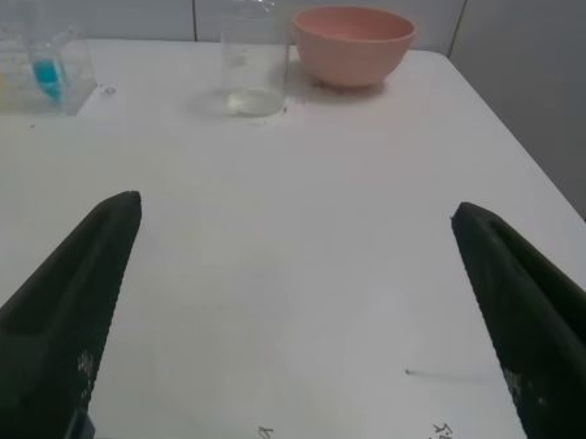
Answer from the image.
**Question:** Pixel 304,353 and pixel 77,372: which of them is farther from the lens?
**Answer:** pixel 304,353

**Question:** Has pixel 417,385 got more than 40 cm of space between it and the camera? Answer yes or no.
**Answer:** no

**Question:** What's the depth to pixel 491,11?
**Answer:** 65.2 cm

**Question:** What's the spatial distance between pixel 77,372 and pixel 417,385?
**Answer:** 20.9 cm

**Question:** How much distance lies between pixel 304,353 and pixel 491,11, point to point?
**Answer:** 62.8 cm

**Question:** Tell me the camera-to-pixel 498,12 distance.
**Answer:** 65.3 cm

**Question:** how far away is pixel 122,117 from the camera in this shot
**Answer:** 45.7 cm

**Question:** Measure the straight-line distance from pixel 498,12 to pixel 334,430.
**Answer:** 66.6 cm

